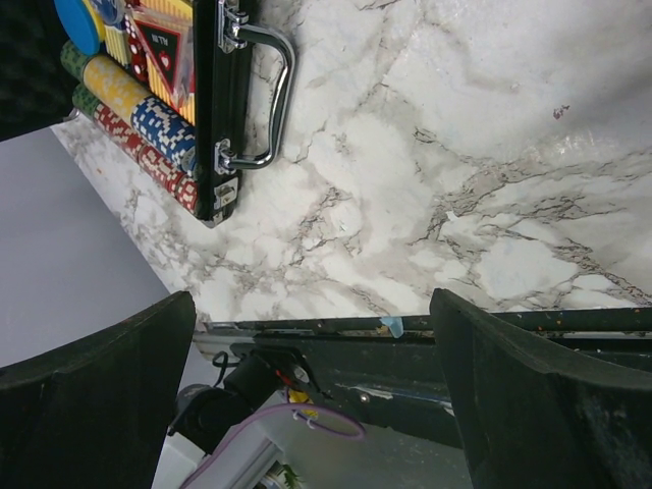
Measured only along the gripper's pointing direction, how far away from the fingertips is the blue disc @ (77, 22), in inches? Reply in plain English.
The gripper's remaining advance to be level with the blue disc @ (77, 22) is 10.5 in.
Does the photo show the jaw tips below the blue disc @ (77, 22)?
Yes.
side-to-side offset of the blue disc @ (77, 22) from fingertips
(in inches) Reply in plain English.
The side offset from the fingertips to the blue disc @ (77, 22) works out to 7.7 in to the left.
